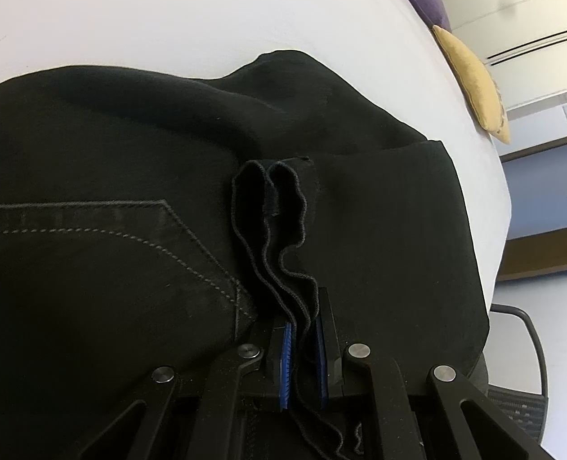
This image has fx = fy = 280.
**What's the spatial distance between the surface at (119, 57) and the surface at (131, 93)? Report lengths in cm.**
5.0 cm

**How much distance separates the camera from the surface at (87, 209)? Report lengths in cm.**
8.5 cm

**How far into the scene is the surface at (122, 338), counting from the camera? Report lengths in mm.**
83 mm

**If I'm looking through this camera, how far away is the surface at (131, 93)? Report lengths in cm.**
9.4 cm

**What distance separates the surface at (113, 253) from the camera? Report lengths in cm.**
8.7 cm

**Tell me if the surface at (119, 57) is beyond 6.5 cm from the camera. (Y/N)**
Y

